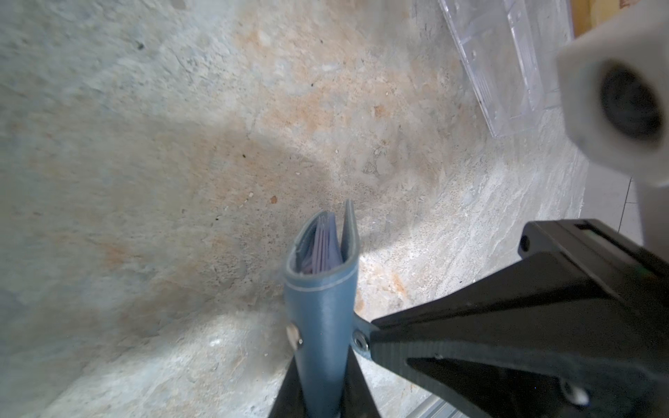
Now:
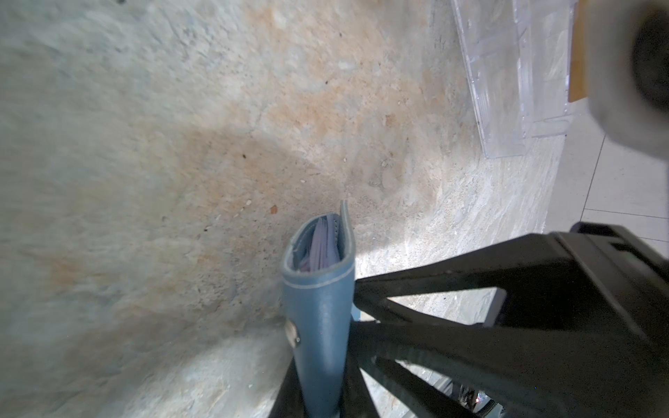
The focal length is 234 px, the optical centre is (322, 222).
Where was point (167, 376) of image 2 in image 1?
[195, 340]
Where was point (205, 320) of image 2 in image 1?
[222, 294]
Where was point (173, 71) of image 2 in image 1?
[182, 94]
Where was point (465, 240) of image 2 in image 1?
[479, 221]
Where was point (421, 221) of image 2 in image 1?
[424, 204]
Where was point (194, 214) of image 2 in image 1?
[207, 206]
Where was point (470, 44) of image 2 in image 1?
[460, 26]
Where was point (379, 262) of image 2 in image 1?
[381, 245]
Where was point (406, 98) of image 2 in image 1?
[394, 88]
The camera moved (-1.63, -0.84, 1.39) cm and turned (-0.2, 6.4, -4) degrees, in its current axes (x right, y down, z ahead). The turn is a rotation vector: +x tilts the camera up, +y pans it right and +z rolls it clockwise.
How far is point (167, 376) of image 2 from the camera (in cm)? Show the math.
Same point in image 1: (195, 340)
Lens distortion: small, but non-square pixels can throw off triangulation
Estimated depth ~ 9.1 cm
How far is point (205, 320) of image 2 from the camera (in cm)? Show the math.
Same point in image 1: (222, 294)
Lens distortion: small
Corrected for the turn = (222, 294) rotated by (0.2, -6.4, 4) degrees = (184, 289)
Shift in y = 289 - 320 = -31 px
Pixels from centre = 289 - 222 = 67 px
Depth = (focal length * move down - pixels from centre * move ahead) / shift = (234 * (-0.84) - 67 * 1.39) / (-31) = (-196.56 - 93.13) / (-31) = -289.69 / (-31) = 9.3 cm
